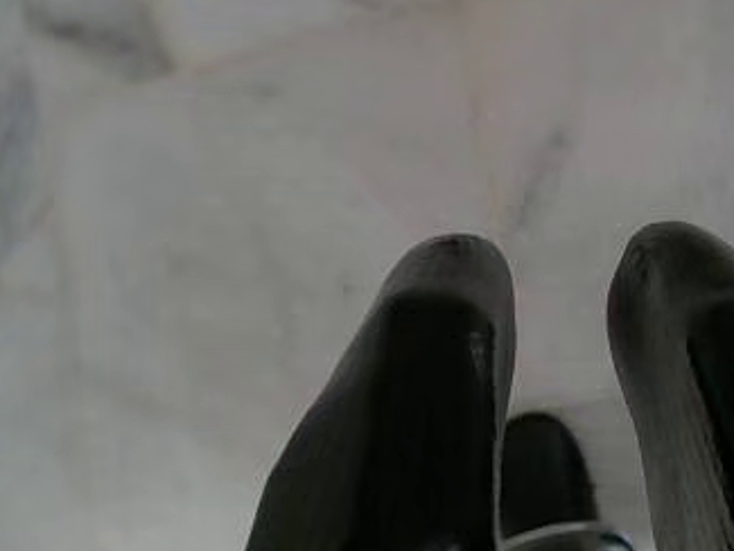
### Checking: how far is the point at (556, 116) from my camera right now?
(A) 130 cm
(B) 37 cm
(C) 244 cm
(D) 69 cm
D

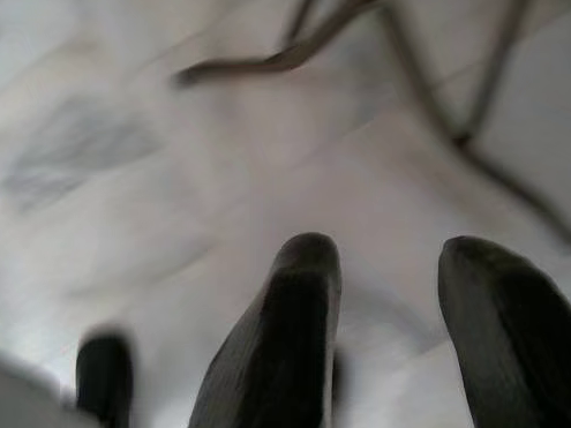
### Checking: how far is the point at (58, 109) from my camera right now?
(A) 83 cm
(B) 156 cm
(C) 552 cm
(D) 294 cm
A

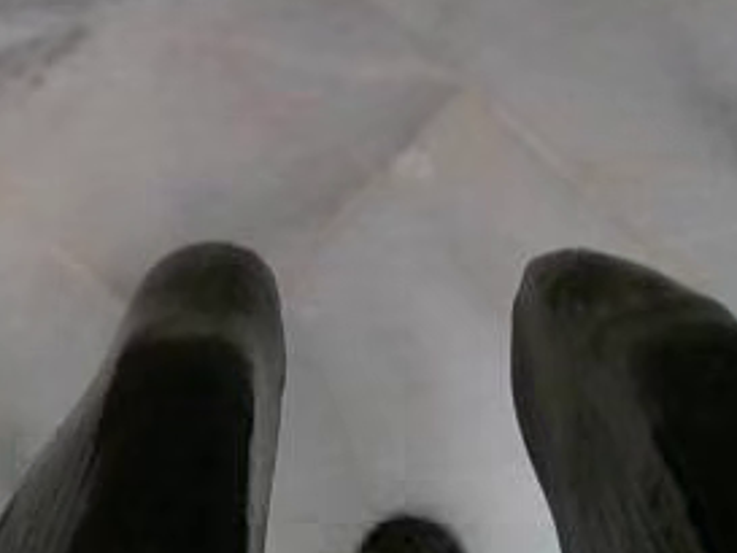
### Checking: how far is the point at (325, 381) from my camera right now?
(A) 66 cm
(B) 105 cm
A

